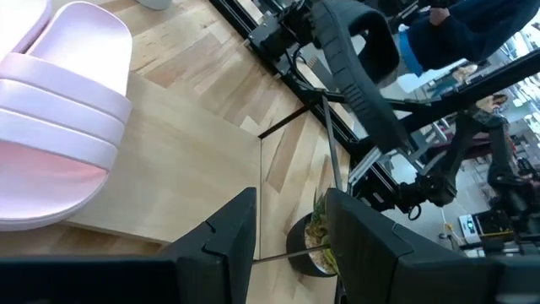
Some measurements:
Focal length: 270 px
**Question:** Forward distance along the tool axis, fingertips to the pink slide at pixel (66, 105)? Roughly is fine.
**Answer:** 5 in.

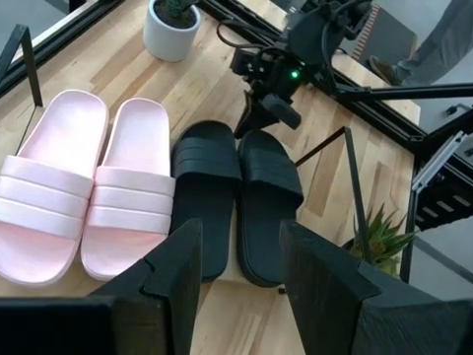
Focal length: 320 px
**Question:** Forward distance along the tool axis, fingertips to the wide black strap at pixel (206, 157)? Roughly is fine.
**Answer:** 12 in.

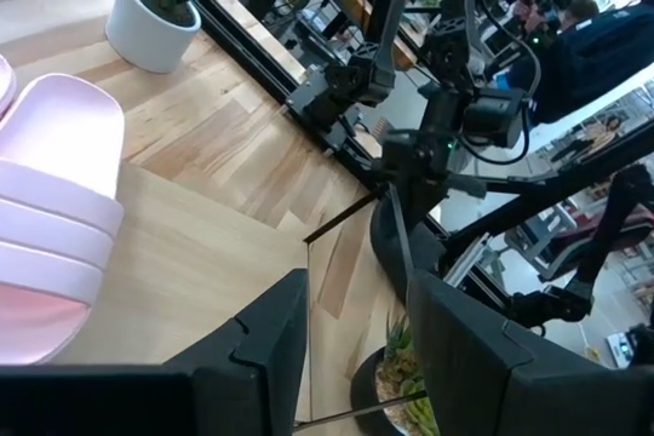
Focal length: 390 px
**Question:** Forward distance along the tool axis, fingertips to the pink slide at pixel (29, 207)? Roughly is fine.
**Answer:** 5 in.

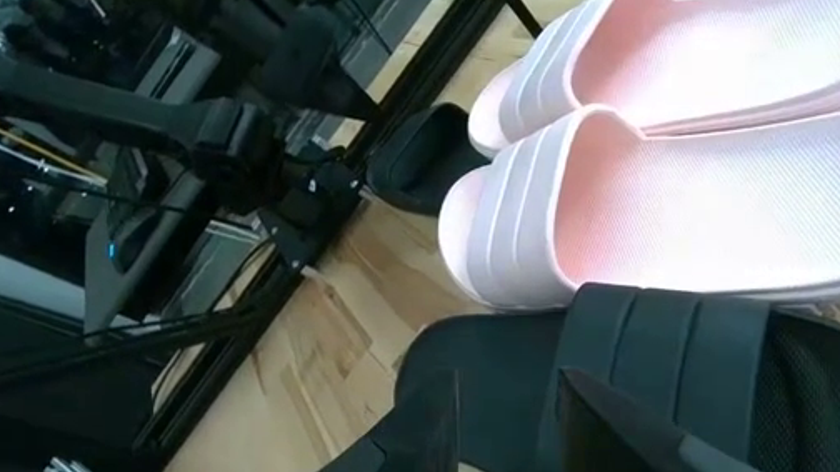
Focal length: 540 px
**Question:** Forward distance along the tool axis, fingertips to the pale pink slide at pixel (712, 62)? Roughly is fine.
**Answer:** 7 in.

